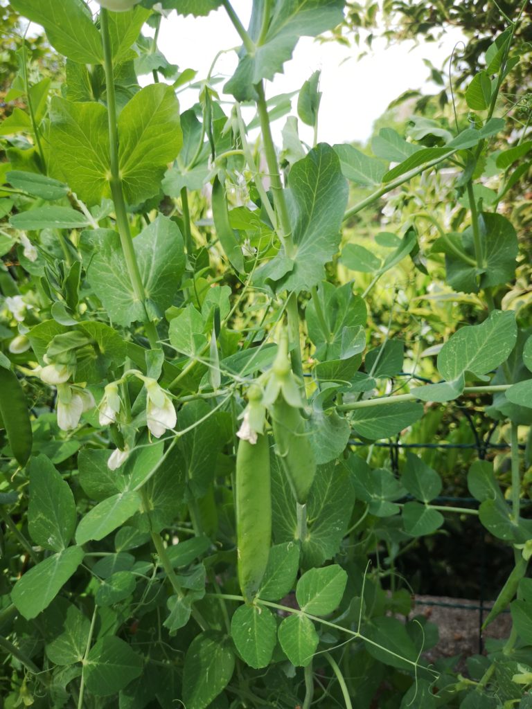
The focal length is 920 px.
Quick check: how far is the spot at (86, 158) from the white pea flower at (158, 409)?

130 mm

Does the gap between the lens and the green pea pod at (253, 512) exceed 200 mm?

yes

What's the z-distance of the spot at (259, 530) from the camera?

401 mm

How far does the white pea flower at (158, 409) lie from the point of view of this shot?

411 mm

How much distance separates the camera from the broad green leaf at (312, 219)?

444 mm

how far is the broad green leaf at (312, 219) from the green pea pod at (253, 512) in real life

143 mm

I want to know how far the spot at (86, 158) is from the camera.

447 mm

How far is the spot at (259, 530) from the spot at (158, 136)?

192 mm

